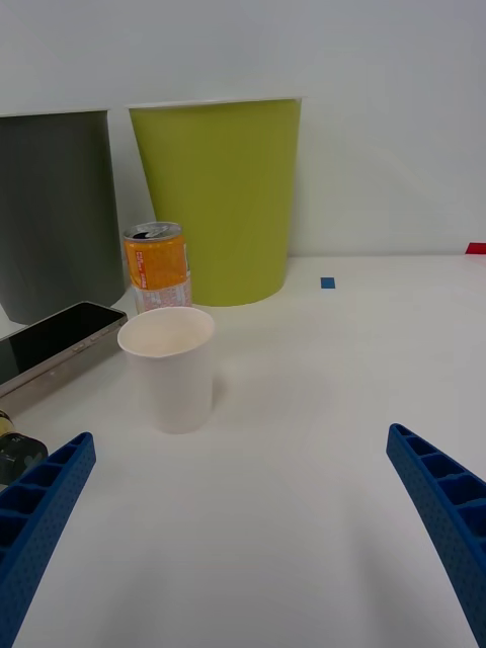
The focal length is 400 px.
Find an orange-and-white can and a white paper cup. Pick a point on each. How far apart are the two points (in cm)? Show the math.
Orange-and-white can: at (158, 268), depth ≈ 33.5 cm
White paper cup: at (172, 367), depth ≈ 27.0 cm
Gap in the image plane ≈ 7.9 cm
Depth gap = 33.5 − 27.0 = 6.5 cm
Distance = √(gap in the image plane² + depth gap²) = √(7.9² + 6.5²) = 10.2 cm
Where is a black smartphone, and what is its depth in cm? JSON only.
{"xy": [56, 339], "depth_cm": 37.2}
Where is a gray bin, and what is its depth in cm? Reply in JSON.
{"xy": [53, 208], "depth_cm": 41.5}
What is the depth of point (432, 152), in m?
0.541
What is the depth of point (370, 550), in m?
0.226
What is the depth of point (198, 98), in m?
0.535
